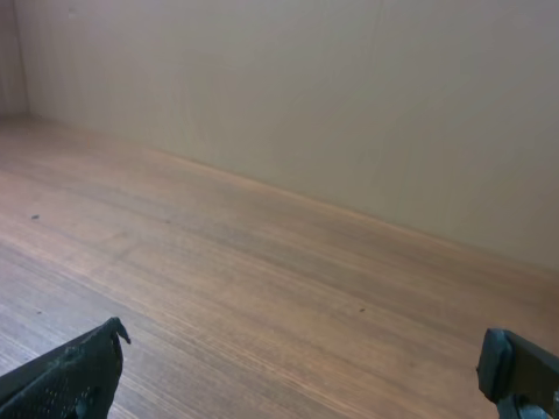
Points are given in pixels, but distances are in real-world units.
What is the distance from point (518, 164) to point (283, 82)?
390 mm

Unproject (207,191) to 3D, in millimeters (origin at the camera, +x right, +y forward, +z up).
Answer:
(-120, 653, 31)

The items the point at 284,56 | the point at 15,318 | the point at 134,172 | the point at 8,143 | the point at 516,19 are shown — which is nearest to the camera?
the point at 15,318

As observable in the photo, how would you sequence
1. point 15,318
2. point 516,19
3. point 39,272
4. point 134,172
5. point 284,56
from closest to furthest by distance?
point 15,318 < point 39,272 < point 516,19 < point 284,56 < point 134,172

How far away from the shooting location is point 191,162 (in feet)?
2.55

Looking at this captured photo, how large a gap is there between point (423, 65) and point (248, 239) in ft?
1.16

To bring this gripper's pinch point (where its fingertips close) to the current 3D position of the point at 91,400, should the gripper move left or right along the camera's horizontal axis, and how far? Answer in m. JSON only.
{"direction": "left", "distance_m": 0.048}

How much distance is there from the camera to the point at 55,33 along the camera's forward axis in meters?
0.85

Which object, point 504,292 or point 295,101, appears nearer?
point 504,292

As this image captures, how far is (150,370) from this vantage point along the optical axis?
12.41 inches

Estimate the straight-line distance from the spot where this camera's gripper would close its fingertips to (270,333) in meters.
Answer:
0.28

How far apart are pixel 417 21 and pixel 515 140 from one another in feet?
0.71

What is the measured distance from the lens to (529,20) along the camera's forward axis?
0.46 m

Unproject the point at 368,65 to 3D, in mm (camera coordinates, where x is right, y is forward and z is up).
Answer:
(137, 568, 220)

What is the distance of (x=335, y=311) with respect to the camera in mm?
407

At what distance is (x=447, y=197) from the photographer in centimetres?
57.5

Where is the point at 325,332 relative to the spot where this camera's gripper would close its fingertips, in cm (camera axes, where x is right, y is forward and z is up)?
(4.0, 28.0, -8.8)

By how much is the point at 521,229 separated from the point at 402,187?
0.612ft

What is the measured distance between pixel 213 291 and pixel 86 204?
0.894 feet

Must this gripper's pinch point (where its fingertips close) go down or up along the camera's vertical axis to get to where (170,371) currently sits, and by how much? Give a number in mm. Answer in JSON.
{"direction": "down", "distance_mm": 99}

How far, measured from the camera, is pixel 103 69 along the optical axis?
82.0 cm

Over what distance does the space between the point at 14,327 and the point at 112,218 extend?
0.696 feet

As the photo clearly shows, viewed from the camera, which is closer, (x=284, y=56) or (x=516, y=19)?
(x=516, y=19)

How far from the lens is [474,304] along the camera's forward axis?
441 mm

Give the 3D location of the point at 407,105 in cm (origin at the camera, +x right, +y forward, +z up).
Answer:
(19.4, 56.0, 15.8)

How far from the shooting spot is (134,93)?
31.59 inches
